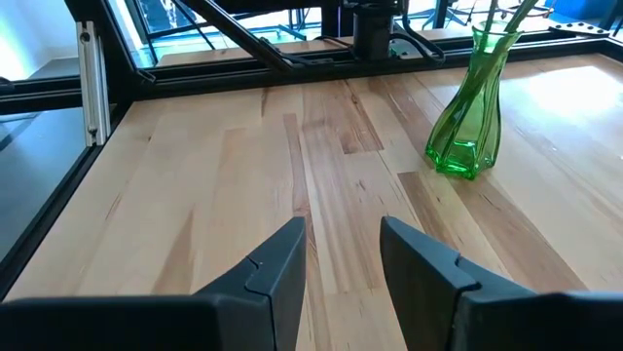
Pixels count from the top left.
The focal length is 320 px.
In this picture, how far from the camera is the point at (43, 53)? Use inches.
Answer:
98.8 inches
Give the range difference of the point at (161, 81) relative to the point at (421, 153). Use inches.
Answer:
5.0 inches
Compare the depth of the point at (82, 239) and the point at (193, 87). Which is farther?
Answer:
the point at (193, 87)
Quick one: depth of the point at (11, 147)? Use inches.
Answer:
14.7 inches
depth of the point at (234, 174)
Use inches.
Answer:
12.5 inches
